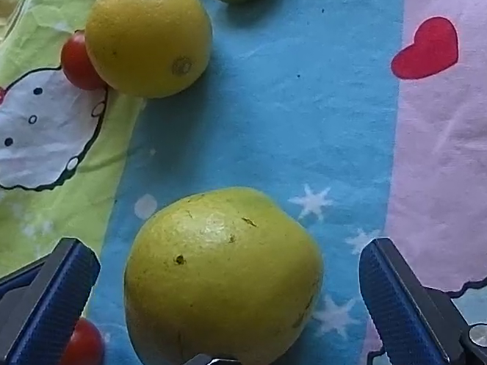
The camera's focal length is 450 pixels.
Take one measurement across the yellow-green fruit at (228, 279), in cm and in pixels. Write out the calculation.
Actual size ≈ 5.2 cm
Endpoints: (124, 283), (322, 277)
Apparent size = sqrt((322 - 124)^2 + (283 - 277)^2) = 198 px
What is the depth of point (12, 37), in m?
0.25
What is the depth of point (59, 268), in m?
0.10
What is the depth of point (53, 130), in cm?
23.6
